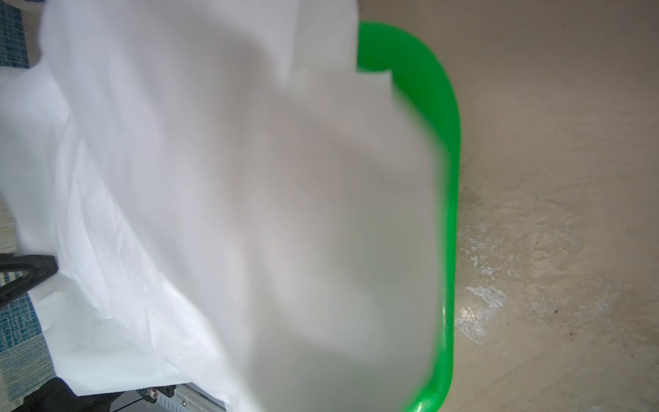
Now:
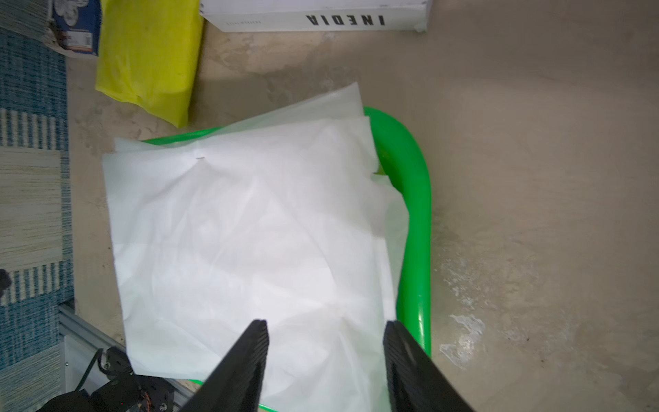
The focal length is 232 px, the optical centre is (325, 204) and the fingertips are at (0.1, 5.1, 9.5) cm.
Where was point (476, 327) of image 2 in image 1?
[497, 299]
